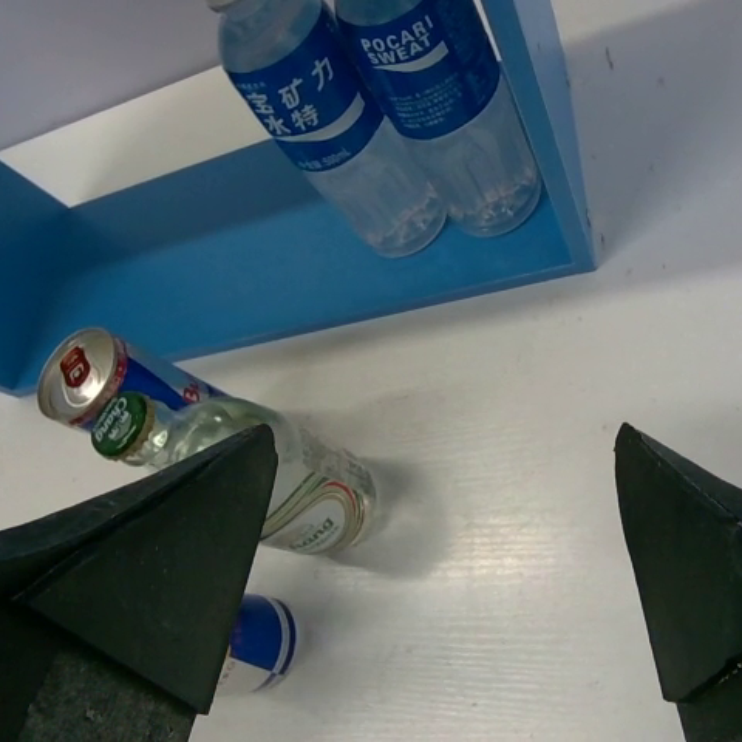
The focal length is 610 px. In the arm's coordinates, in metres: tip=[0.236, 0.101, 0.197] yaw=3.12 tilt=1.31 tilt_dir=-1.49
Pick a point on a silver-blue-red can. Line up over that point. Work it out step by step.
Silver-blue-red can: at (91, 367)
Spot straight below the gripper: (592, 546)
Offset right in the image ≈ -0.221 m
Offset up in the image ≈ 0.080 m
Image right, in the arm's axes = (cos(yaw), sin(yaw)) = (cos(3.12), sin(3.12)) = (-1.000, 0.022)
Image up, in the arm's axes = (-sin(yaw), cos(yaw)) = (-0.022, -1.000)
Move = offset right * image right + offset up * image up = -0.221 * (-1.000, 0.022) + 0.080 * (-0.022, -1.000) = (0.219, -0.085) m
Goal = tip + move = (0.236, 0.101) + (0.219, -0.085) = (0.455, 0.016) m
Length of the move = sqrt(0.219^2 + (-0.085)^2) = 0.235 m
Lined up before moving (within 0.02 m)? 0.235 >= 0.02, so no
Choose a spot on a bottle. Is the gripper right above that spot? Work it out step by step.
Bottle: at (282, 50)
Spot straight below the gripper: (592, 546)
Offset right in the image ≈ -0.095 m
Offset up in the image ≈ 0.207 m
Image right, in the arm's axes = (cos(yaw), sin(yaw)) = (cos(3.12), sin(3.12)) = (-1.000, 0.022)
Image up, in the arm's axes = (-sin(yaw), cos(yaw)) = (-0.022, -1.000)
Move = offset right * image right + offset up * image up = -0.095 * (-1.000, 0.022) + 0.207 * (-0.022, -1.000) = (0.090, -0.209) m
Goal = tip + move = (0.236, 0.101) + (0.090, -0.209) = (0.326, -0.108) m
Length of the move = sqrt(0.090^2 + (-0.209)^2) = 0.228 m
Lined up (within 0.02 m)? 0.228 >= 0.02, so no
